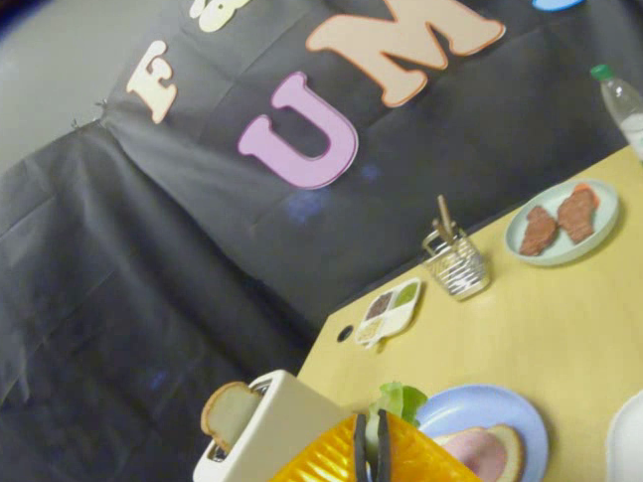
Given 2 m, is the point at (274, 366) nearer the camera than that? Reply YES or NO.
YES.
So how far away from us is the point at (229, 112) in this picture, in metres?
0.856 m.
